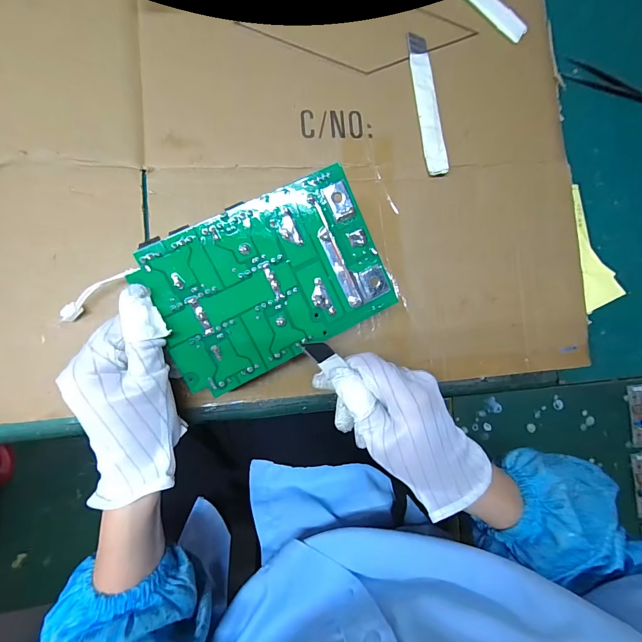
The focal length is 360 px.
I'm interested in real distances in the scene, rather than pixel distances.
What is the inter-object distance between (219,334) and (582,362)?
33.9 centimetres

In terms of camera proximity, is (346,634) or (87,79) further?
(87,79)

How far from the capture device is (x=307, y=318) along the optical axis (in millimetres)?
261

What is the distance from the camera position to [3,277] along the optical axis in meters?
0.277

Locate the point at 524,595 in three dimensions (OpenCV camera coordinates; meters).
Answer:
(0.120, 0.161, 0.209)

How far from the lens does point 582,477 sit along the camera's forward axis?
0.310m

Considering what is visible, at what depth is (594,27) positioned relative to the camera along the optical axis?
2.563ft

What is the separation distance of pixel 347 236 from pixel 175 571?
11.28 inches

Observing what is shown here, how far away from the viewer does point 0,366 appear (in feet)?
0.888

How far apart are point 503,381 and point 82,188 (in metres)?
0.406

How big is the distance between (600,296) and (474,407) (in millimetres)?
306

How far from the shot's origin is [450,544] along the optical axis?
259 mm

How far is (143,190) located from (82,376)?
0.164 metres

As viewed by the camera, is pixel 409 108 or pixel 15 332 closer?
pixel 15 332

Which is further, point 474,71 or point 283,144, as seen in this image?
point 474,71

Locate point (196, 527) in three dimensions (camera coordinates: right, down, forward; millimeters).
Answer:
(-142, 236, 406)

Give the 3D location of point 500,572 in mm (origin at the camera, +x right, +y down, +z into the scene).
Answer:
(115, 161, 227)

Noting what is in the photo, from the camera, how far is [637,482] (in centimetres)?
65.2

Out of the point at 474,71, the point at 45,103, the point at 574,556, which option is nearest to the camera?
the point at 574,556

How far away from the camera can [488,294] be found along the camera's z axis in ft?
1.106

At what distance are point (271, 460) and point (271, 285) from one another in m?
0.230

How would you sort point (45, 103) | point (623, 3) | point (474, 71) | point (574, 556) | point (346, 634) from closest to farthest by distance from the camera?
1. point (346, 634)
2. point (574, 556)
3. point (45, 103)
4. point (474, 71)
5. point (623, 3)

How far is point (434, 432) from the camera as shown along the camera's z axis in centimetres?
24.2
